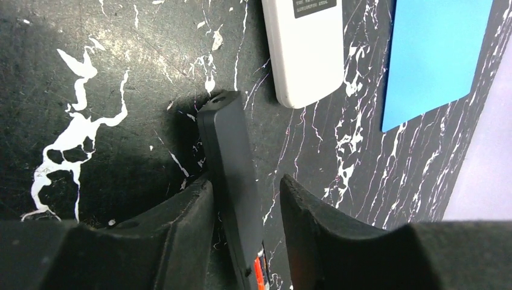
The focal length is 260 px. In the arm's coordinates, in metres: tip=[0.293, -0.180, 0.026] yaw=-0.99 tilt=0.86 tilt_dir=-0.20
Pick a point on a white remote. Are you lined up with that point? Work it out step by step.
White remote: pixel (303, 21)
Spot straight below the gripper: (247, 178)
Gap right in the picture ≈ 0.034 m
Gap up in the picture ≈ 0.085 m
Picture right, in the arm's axes = (cos(yaw), sin(yaw)) = (cos(-0.99), sin(-0.99)) = (0.549, -0.836)
Picture up, in the arm's axes = (-sin(yaw), cos(yaw)) = (0.836, 0.549)
Move = gap right * picture right + gap up * picture up = 0.034 * (0.549, -0.836) + 0.085 * (0.836, 0.549) = (0.090, 0.018) m
Goal = tip + move = (0.293, -0.180) + (0.090, 0.018) = (0.383, -0.162) m
Distance to move = sqrt(0.090^2 + 0.018^2) = 0.092 m
Lined up (within 0.02 m)? 0.092 >= 0.02, so no
